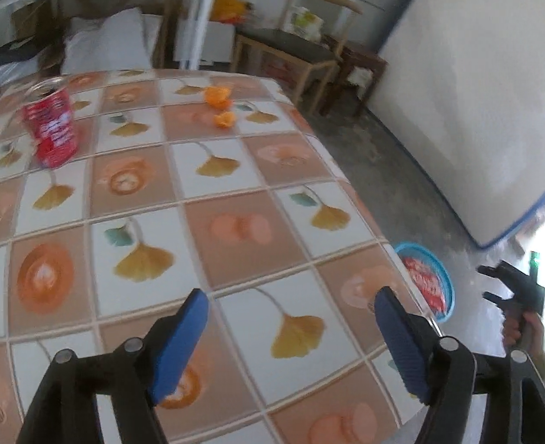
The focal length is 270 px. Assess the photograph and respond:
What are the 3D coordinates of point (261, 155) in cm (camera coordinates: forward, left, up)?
(32.7, 1.5, 8.3)

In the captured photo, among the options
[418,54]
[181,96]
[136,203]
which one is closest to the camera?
[136,203]

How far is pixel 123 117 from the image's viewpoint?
312 millimetres

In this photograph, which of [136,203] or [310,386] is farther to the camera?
[136,203]

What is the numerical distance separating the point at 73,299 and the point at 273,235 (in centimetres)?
19.3

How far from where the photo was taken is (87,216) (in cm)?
21.1

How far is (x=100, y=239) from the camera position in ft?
0.663

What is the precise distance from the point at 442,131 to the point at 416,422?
4.800ft

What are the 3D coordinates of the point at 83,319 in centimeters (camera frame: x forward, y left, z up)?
(15.7, 14.7, -7.4)

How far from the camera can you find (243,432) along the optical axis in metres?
0.140

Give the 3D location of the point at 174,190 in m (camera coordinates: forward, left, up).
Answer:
(0.258, 0.101, 0.032)

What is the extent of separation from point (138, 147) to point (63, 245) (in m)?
0.149

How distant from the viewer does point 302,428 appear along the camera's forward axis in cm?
15.0

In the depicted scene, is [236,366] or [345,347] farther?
[345,347]

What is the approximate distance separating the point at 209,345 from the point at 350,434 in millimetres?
130

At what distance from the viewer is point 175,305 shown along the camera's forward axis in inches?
7.45

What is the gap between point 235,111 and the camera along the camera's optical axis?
0.379 meters

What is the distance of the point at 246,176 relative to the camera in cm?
29.7

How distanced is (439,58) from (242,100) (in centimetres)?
151.4

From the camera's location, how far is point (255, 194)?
282 mm

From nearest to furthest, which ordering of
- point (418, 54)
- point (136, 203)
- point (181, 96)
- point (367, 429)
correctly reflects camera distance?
point (367, 429) → point (136, 203) → point (181, 96) → point (418, 54)

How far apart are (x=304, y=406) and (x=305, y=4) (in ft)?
7.871
